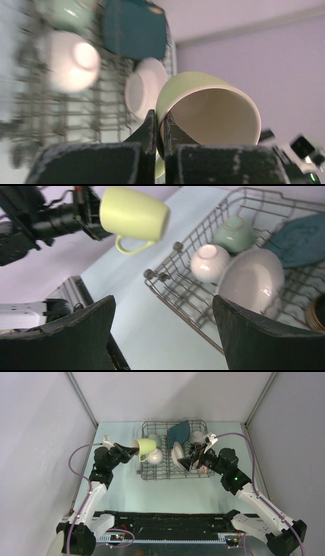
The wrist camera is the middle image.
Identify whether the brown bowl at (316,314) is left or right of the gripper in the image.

right

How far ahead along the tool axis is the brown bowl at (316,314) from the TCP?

63mm

